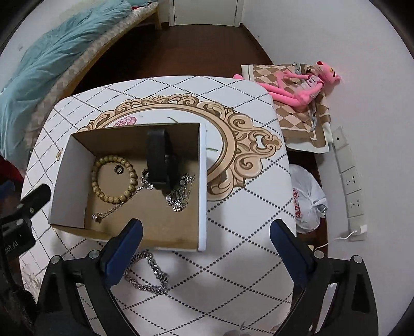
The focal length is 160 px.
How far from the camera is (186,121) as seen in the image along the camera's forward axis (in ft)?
0.790

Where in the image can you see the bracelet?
(113,178)

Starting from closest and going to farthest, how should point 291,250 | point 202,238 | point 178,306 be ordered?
1. point 291,250
2. point 202,238
3. point 178,306

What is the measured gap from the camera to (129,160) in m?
0.211

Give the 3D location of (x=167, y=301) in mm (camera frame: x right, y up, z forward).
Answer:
(-49, -160, 152)

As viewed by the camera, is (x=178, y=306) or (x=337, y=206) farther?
(x=337, y=206)

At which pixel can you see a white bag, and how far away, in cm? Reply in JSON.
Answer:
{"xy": [308, 199], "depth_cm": 48.2}

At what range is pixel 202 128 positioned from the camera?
15.0 cm

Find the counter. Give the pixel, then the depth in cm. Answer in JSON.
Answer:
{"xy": [245, 258], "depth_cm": 17.6}

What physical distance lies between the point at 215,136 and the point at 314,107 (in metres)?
0.599

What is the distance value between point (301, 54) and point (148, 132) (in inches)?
38.00

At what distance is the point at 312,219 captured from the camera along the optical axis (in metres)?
0.492

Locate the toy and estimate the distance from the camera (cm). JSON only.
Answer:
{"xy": [315, 82], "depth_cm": 44.8}

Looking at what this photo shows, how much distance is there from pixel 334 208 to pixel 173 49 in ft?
5.377

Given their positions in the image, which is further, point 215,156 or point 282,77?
point 282,77

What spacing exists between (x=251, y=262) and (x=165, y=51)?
62.39 inches

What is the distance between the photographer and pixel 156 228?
0.603ft

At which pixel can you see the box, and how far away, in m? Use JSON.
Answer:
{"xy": [203, 185], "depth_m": 0.132}

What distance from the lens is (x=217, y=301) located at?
0.508 ft

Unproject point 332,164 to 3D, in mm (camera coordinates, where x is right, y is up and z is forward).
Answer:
(536, 52, 520)

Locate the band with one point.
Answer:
[160,160]

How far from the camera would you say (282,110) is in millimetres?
553

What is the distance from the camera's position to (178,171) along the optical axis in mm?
207
